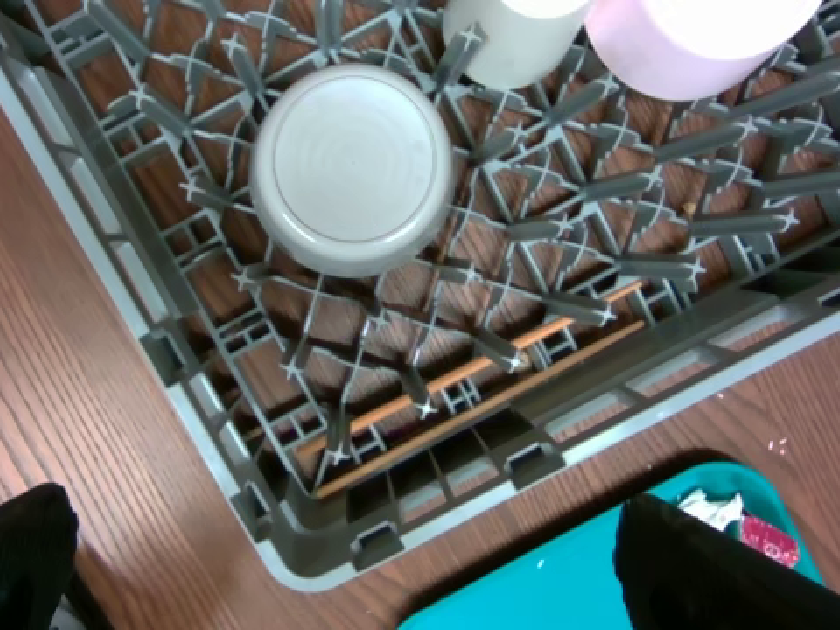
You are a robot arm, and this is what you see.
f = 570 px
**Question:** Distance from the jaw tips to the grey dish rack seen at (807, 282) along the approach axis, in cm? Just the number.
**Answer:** 23

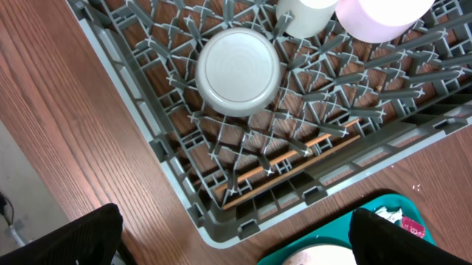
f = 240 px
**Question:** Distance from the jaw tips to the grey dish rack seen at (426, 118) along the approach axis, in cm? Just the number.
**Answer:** 24

